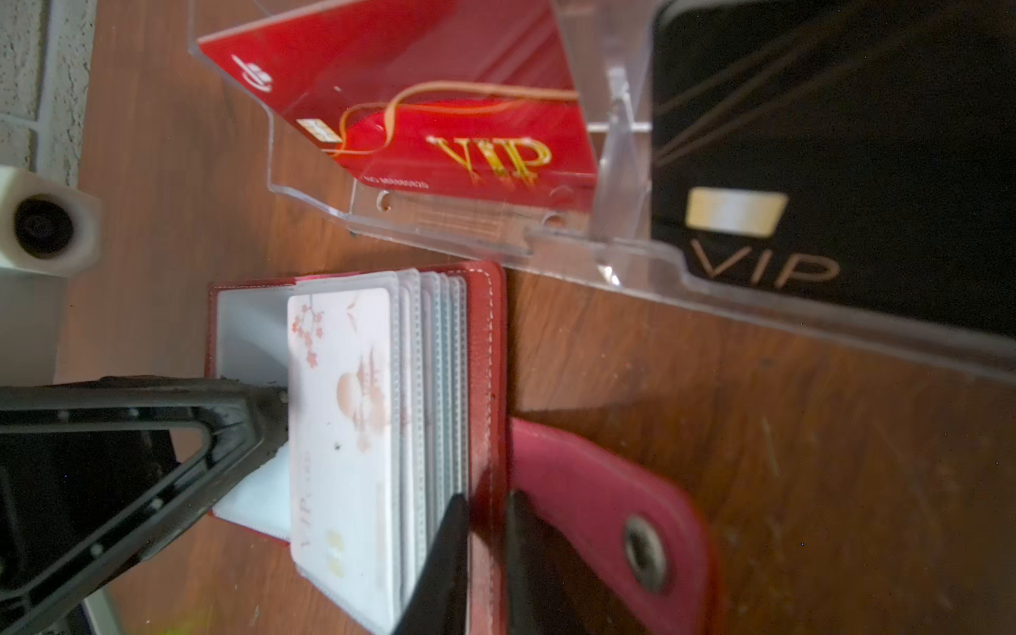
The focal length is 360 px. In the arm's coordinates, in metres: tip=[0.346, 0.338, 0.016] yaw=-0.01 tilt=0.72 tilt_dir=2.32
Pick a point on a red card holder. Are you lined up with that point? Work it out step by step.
Red card holder: pixel (481, 274)
Going straight down, the gripper lands at: (484, 512)
Offset right in the image ≈ -0.002 m
Offset up in the image ≈ 0.060 m
Image right, in the arm's axes = (cos(yaw), sin(yaw)) = (cos(-0.01), sin(-0.01)) = (1.000, -0.010)
Image up, in the arm's axes = (-sin(yaw), cos(yaw)) = (0.010, 1.000)
Move = offset right · image right + offset up · image up = -0.002 · (1.000, -0.010) + 0.060 · (0.010, 1.000) = (-0.001, 0.060) m
New position = tip + move = (0.346, 0.338) + (-0.001, 0.060) = (0.345, 0.398) m
Length of the move = √((-0.001)² + 0.060²) = 0.060 m
Lined up (within 0.02 m)? 0.060 ≥ 0.02, so no
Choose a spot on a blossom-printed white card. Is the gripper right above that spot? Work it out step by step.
Blossom-printed white card: pixel (344, 358)
Going straight down, the gripper lands at: (484, 512)
Offset right in the image ≈ -0.037 m
Offset up in the image ≈ 0.039 m
Image right, in the arm's axes = (cos(yaw), sin(yaw)) = (cos(-0.01), sin(-0.01)) = (1.000, -0.010)
Image up, in the arm's axes = (-sin(yaw), cos(yaw)) = (0.010, 1.000)
Move = offset right · image right + offset up · image up = -0.037 · (1.000, -0.010) + 0.039 · (0.010, 1.000) = (-0.037, 0.039) m
New position = tip + move = (0.346, 0.338) + (-0.037, 0.039) = (0.309, 0.377) m
Length of the move = √((-0.037)² + 0.039²) = 0.054 m
Lined up (within 0.02 m)? 0.054 ≥ 0.02, so no
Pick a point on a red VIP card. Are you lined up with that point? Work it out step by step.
Red VIP card: pixel (432, 93)
Going straight down, the gripper lands at: (484, 512)
Offset right in the image ≈ 0.007 m, after correcting for the viewing angle (in raw pixels, the point is left of the landing spot)
Offset up in the image ≈ 0.088 m
Image right, in the arm's axes = (cos(yaw), sin(yaw)) = (cos(-0.01), sin(-0.01)) = (1.000, -0.010)
Image up, in the arm's axes = (-sin(yaw), cos(yaw)) = (0.010, 1.000)
Move = offset right · image right + offset up · image up = 0.007 · (1.000, -0.010) + 0.088 · (0.010, 1.000) = (0.008, 0.088) m
New position = tip + move = (0.346, 0.338) + (0.008, 0.088) = (0.354, 0.426) m
Length of the move = √(0.008² + 0.088²) = 0.088 m
Lined up (within 0.02 m)? 0.088 ≥ 0.02, so no
